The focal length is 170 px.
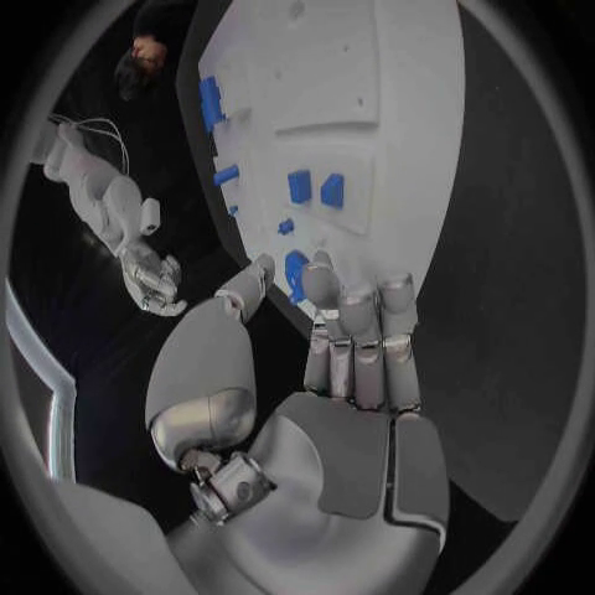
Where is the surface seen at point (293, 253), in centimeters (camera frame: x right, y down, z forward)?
(-0.8, -4.7, 22.1)

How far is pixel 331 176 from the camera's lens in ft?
0.37

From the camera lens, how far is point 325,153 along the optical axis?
0.11 metres

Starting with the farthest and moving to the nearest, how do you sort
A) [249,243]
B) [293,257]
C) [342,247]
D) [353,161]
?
[249,243] > [293,257] > [342,247] > [353,161]

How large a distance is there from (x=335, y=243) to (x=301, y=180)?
0.06 meters

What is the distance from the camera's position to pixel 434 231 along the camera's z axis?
86 mm

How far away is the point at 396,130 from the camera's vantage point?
7.3 centimetres

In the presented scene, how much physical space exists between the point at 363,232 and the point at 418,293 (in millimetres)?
66

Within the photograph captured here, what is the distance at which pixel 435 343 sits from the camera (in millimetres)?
129

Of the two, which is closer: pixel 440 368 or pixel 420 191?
pixel 420 191

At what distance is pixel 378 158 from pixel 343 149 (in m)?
0.03

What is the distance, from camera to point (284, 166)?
0.515 feet

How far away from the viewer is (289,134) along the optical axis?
134 millimetres

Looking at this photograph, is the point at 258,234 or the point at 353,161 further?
the point at 258,234

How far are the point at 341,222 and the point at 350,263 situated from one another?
0.04m

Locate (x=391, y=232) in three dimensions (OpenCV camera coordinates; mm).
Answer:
(69, -39, 113)

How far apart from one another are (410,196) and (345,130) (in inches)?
2.37

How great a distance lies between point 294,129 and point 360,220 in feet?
0.30

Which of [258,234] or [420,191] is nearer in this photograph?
[420,191]

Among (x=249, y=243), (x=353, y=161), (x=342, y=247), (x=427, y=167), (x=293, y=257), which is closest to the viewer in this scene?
(x=427, y=167)

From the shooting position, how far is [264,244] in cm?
30.0

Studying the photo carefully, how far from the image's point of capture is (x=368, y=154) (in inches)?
3.56

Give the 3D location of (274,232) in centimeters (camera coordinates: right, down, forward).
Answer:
(-3.8, -8.0, 24.8)
